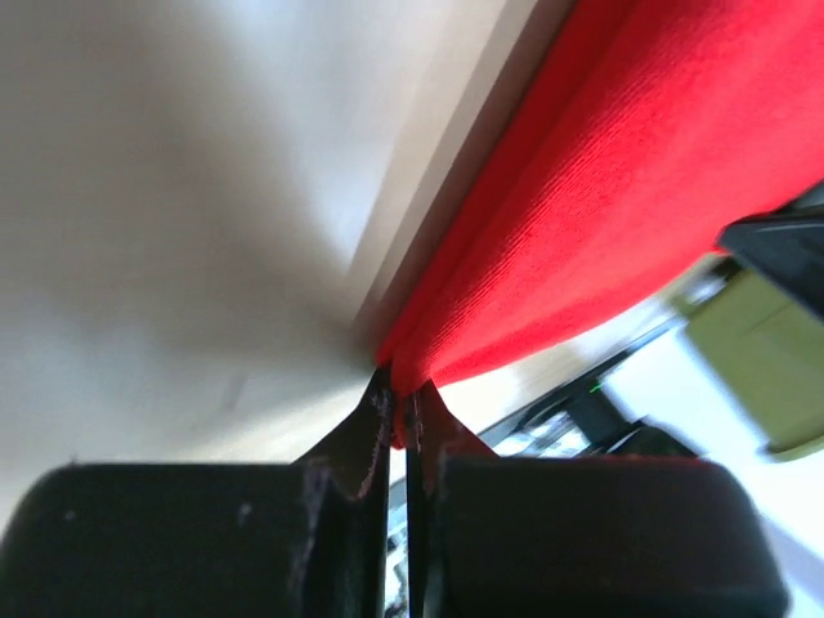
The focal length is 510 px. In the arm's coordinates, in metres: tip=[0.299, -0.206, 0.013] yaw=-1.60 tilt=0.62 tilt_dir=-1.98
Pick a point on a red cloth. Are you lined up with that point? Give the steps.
Red cloth: pixel (667, 122)
Spot straight below the gripper: (393, 361)
Gap right in the picture ≈ 0.082 m
Gap up in the picture ≈ 0.051 m
Picture right, in the arm's axes = (cos(yaw), sin(yaw)) = (cos(-1.60), sin(-1.60)) = (-0.029, -1.000)
Picture up, in the arm's axes = (-sin(yaw), cos(yaw)) = (1.000, -0.029)
Move = gap right * picture right + gap up * picture up = 0.082 * (-0.029, -1.000) + 0.051 * (1.000, -0.029) = (0.049, -0.083) m
Goal = tip + move = (0.299, -0.206) + (0.049, -0.083) = (0.348, -0.289) m
Distance to move = sqrt(0.049^2 + (-0.083)^2) = 0.096 m
Lined up (within 0.02 m)? 0.096 >= 0.02, so no
